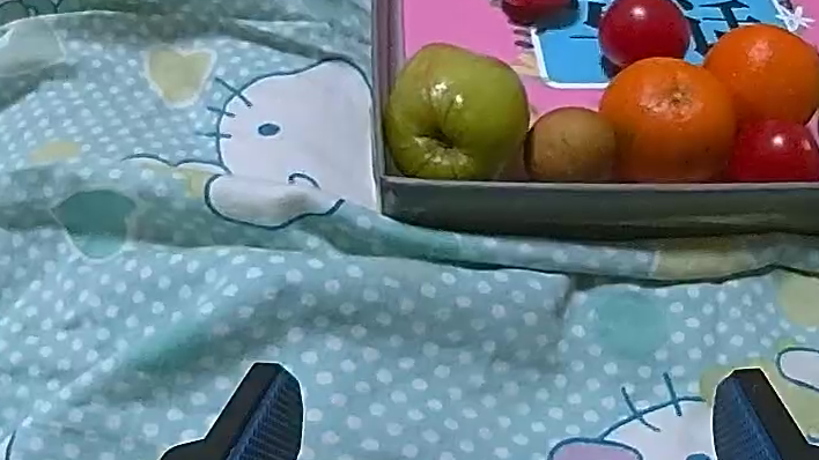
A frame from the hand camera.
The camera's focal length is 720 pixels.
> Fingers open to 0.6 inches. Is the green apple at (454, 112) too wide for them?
Yes.
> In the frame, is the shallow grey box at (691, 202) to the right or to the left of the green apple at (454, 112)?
Right.
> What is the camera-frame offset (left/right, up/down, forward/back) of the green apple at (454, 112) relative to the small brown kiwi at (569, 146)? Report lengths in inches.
Left: 1.2 inches, up: 0.3 inches and back: 0.7 inches.
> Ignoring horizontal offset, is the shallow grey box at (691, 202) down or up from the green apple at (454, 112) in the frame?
Down.
